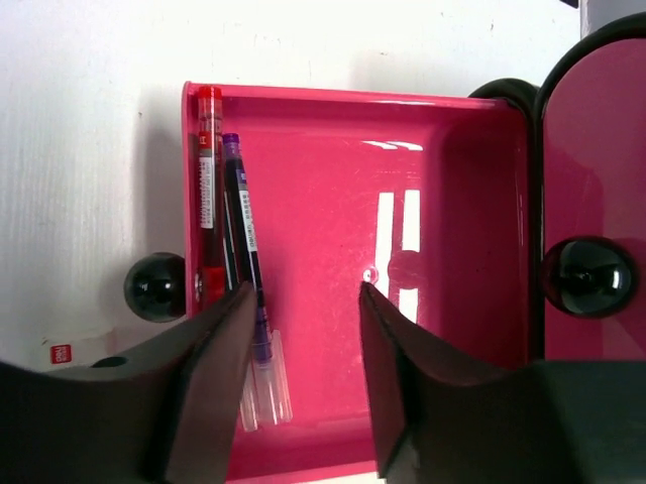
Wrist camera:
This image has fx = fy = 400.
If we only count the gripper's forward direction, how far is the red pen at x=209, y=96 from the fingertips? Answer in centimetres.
Approx. 6.9 centimetres

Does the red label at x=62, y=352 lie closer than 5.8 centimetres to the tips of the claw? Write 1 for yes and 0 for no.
0

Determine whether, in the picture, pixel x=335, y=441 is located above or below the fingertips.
Below

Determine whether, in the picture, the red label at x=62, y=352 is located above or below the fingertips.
Below

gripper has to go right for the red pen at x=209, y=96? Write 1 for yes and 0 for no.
0

